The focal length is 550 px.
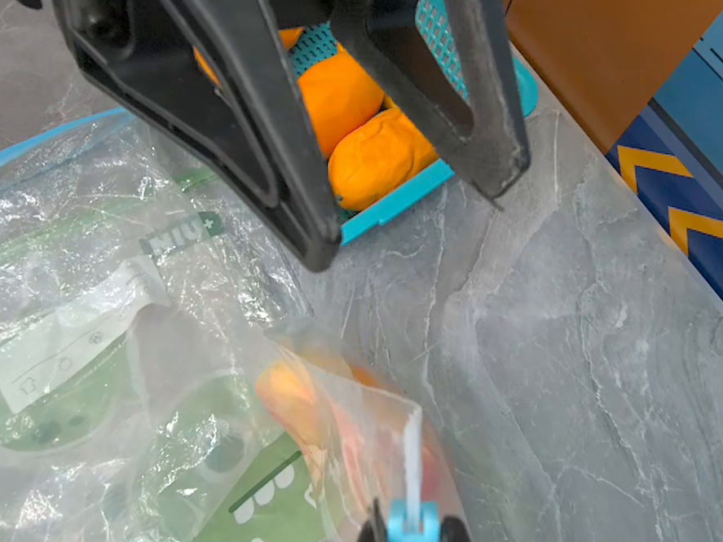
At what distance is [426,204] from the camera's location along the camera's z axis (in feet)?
1.753

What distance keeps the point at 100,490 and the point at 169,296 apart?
141 millimetres

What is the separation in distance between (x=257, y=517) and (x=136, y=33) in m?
0.362

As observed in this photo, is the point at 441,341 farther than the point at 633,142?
No

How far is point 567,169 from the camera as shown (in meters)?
0.567

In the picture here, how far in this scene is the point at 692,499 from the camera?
0.453 metres

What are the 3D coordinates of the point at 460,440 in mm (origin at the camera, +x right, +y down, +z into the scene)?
(84, 129, 454)

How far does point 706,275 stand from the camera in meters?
0.555

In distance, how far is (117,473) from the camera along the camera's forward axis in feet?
1.350

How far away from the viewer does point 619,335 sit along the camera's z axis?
501mm

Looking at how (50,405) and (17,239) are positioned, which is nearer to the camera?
(50,405)

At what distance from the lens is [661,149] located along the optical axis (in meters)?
0.533

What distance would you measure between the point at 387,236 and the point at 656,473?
0.304 meters

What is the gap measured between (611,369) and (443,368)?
0.159 m

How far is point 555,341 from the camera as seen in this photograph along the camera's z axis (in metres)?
0.493

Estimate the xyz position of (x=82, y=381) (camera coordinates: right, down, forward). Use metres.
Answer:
(-0.208, 0.076, 0.445)

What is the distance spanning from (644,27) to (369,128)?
282 mm

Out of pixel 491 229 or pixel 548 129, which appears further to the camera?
pixel 548 129

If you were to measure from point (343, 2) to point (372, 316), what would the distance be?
1.171ft

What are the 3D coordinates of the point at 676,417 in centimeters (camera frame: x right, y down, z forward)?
(28.5, 12.3, 47.7)

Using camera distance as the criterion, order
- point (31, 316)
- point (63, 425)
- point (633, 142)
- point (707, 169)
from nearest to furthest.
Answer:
point (63, 425), point (31, 316), point (707, 169), point (633, 142)

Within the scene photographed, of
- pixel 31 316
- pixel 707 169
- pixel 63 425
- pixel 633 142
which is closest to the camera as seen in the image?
pixel 63 425

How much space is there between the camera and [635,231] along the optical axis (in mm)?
546
